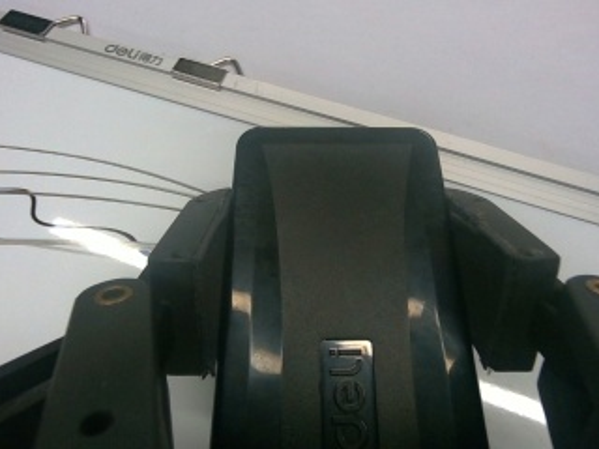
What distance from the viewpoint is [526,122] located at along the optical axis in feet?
0.498

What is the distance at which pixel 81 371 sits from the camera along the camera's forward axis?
0.051 m

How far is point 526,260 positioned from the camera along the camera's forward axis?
64mm

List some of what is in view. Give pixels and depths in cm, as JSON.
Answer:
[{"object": "black board eraser", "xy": [332, 204], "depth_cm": 8.3}, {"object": "drawn lines", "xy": [32, 206], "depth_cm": 12.3}]

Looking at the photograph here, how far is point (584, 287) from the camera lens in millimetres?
65

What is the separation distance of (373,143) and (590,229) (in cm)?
8.6

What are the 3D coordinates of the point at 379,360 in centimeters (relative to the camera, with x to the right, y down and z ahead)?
(1.4, 2.3, 6.9)

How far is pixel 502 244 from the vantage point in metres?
0.068

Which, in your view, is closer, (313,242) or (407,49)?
(313,242)

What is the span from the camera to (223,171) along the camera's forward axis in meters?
0.130

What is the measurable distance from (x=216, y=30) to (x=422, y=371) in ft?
0.511

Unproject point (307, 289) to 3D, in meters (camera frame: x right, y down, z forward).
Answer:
(0.002, 0.012, 0.075)

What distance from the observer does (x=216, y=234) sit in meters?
0.077

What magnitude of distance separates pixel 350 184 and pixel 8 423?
0.227 feet

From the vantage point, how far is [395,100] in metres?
0.155

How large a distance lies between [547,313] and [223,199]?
67 mm

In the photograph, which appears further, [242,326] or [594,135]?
[594,135]

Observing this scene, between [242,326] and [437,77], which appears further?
[437,77]
